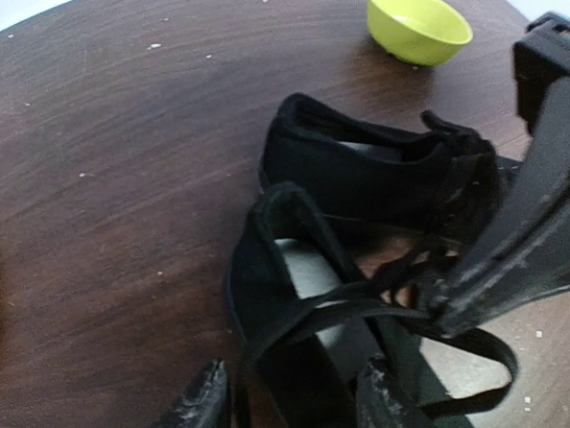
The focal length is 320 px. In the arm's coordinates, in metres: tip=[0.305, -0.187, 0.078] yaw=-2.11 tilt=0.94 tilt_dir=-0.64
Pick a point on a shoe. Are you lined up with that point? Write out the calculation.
Shoe: pixel (440, 180)
Going straight down, the gripper lands at: (283, 374)
Gap right in the image ≈ 0.074 m
Gap up in the image ≈ 0.085 m
Image right, in the arm's axes = (cos(yaw), sin(yaw)) = (cos(-2.11), sin(-2.11)) = (-0.513, -0.858)
Image up, in the arm's axes = (-sin(yaw), cos(yaw)) = (0.858, -0.513)
Move = gap right × image right + gap up × image up = 0.074 × (-0.513, -0.858) + 0.085 × (0.858, -0.513) = (0.035, -0.107) m
Goal = tip + move = (0.305, -0.187) + (0.035, -0.107) = (0.340, -0.294) m
Length of the move = √(0.035² + (-0.107)²) = 0.113 m
Lined up (within 0.02 m)? 0.113 ≥ 0.02, so no
